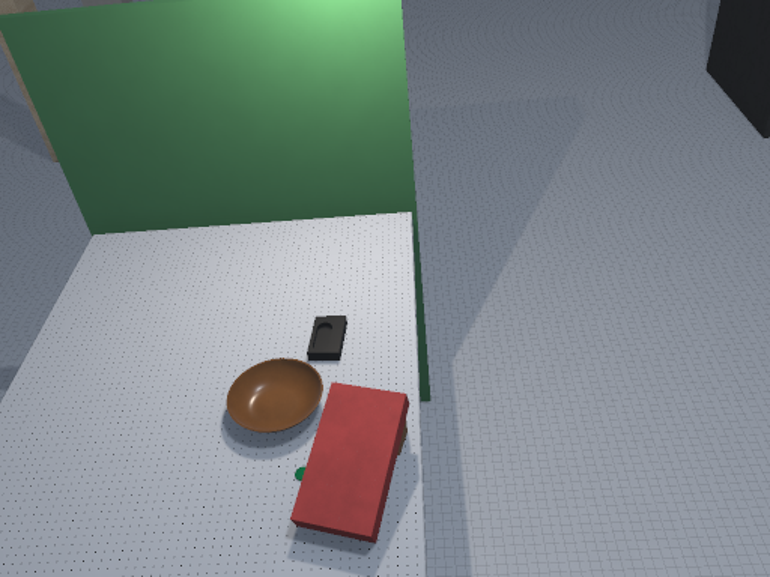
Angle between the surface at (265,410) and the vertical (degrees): 90
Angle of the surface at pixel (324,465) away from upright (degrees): 73
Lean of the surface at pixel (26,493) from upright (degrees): 90
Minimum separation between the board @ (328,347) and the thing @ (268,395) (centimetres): 3
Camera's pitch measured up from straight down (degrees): 50
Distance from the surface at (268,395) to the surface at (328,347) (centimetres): 12
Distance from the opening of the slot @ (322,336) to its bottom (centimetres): 1
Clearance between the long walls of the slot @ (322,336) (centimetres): 3
